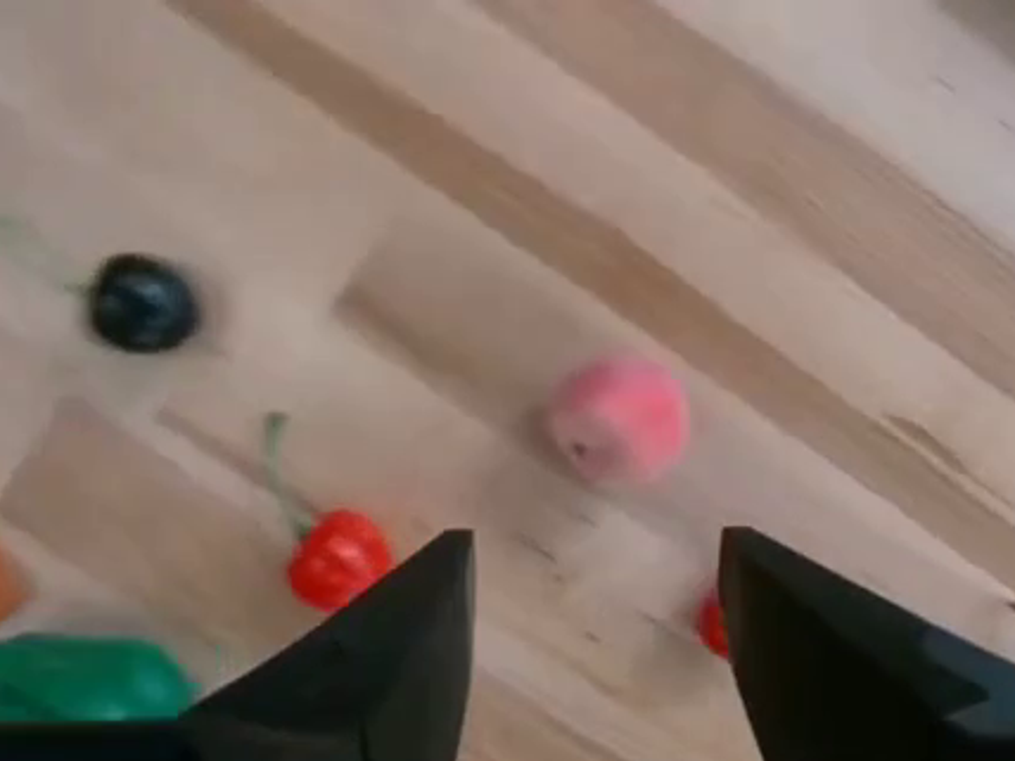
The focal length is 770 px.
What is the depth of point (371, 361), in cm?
20.3
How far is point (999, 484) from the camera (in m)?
0.22
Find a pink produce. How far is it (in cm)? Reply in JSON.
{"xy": [617, 416], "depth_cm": 20.1}
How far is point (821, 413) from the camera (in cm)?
21.6
